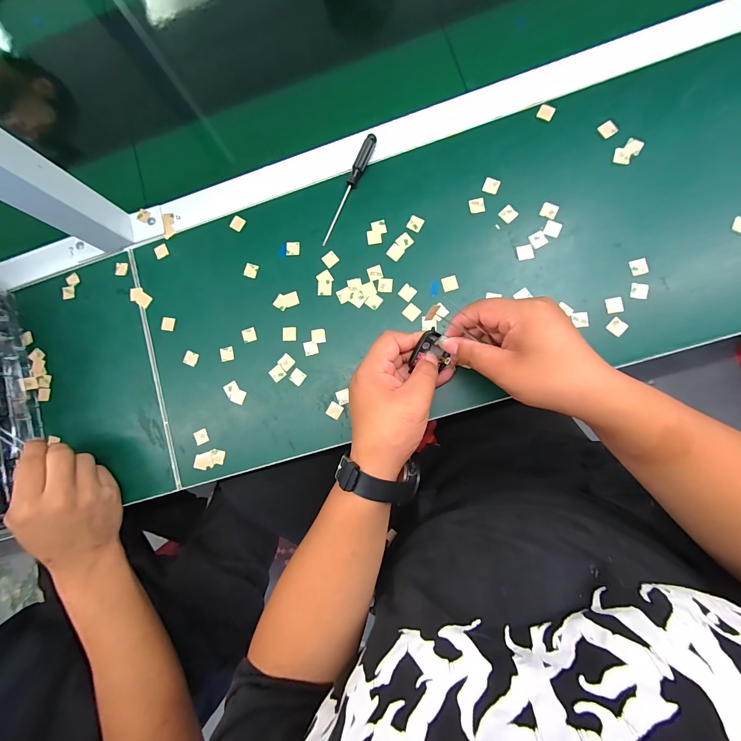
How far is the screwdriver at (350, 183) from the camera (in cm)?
36.3
